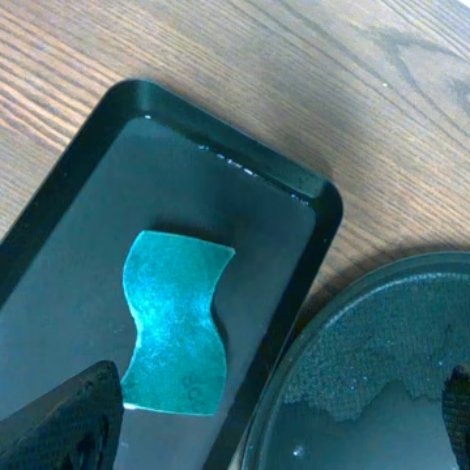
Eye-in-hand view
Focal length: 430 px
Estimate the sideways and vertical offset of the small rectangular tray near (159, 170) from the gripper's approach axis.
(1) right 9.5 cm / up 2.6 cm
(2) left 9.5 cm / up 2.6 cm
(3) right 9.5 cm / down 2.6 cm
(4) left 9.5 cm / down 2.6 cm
4
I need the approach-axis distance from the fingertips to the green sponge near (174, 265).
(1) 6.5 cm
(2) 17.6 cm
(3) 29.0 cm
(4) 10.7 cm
2
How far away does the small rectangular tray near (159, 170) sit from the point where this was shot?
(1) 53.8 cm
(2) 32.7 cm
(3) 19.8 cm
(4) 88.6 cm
2
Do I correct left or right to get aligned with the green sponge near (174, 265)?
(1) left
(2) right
1
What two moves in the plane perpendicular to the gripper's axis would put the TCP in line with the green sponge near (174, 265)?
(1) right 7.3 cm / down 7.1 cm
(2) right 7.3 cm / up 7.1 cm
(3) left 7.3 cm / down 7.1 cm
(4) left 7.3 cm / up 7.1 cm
3
